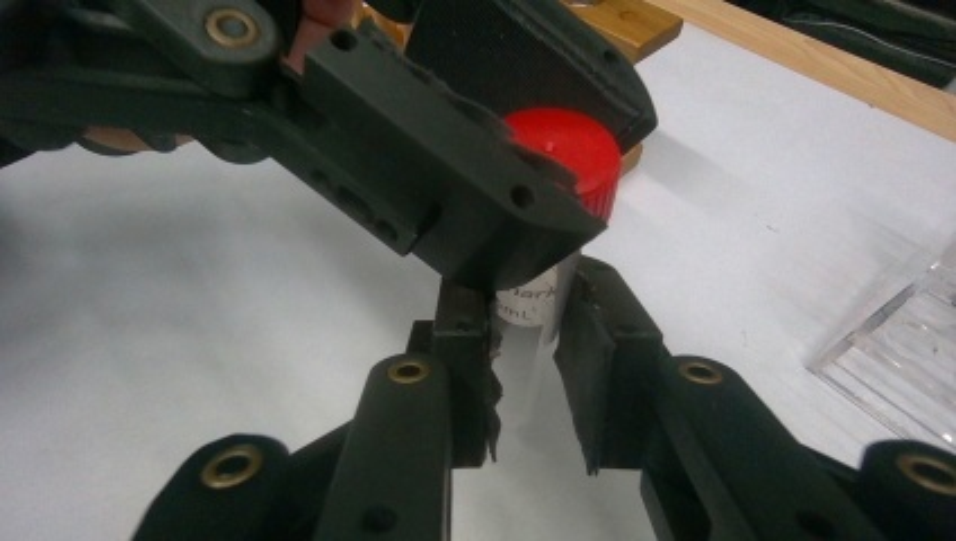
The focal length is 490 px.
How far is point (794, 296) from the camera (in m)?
0.232
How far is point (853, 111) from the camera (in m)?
0.316
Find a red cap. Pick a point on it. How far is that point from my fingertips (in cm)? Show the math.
Where the fingertips would meet: pixel (516, 298), depth: about 11.2 cm
Red cap: pixel (555, 131), depth: about 7.7 cm
Forward = object depth - fingertip depth = 7.7 - 11.2 = -3.5 cm
Right of the fingertips: about 0.3 cm
Down from the fingertips: about -2.8 cm
Distance = sqrt(forward^2 + right^2 + down^2) = sqrt((-3.5)^2 + 0.3^2 + (-2.8)^2) = 4.5 cm
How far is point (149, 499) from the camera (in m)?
0.178
